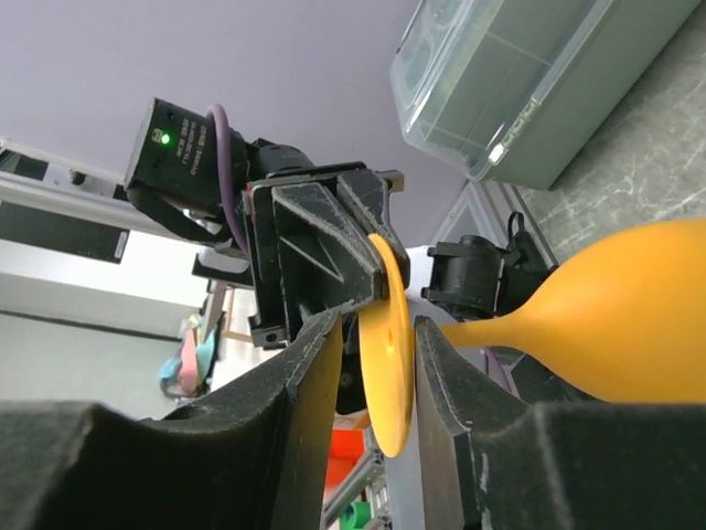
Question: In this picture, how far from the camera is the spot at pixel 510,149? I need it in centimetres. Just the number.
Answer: 52.6

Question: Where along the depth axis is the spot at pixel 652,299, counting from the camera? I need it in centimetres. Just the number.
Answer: 15.6

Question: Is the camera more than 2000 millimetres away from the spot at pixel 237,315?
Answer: Yep.

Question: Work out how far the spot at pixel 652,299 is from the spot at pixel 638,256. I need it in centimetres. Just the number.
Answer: 1.8

